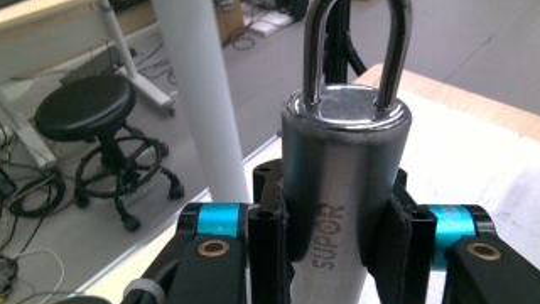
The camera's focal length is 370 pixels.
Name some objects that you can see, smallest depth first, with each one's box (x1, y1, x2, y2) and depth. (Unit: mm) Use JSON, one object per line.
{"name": "black round stool", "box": [35, 74, 184, 231], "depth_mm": 1112}
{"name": "cardboard box", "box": [116, 2, 155, 35], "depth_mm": 2379}

